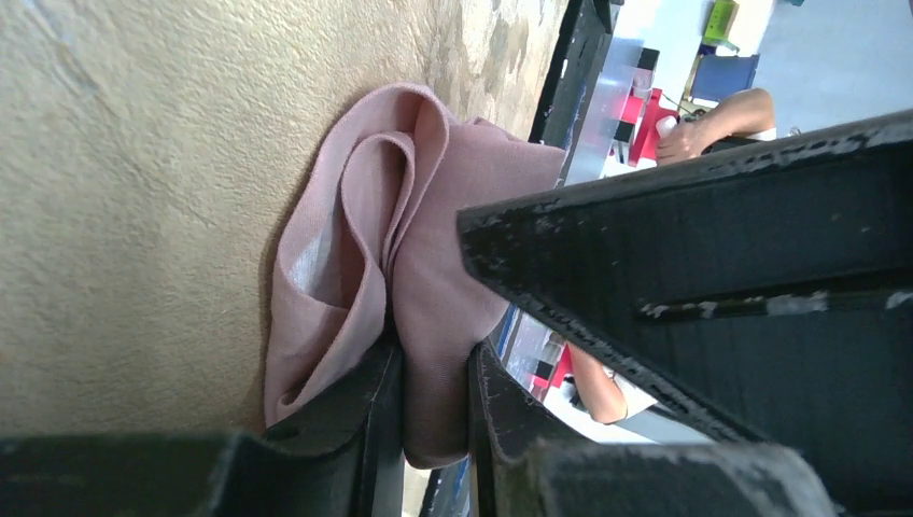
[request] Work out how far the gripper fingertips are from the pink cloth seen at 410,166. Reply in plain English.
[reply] The gap between the jaw tips and the pink cloth seen at 410,166 is about 61 mm.
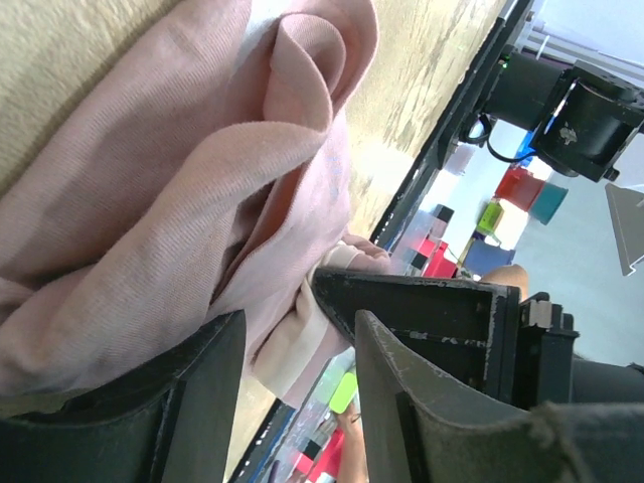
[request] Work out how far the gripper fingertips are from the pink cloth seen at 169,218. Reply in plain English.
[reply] The gap between the jaw tips and the pink cloth seen at 169,218 is about 80 mm.
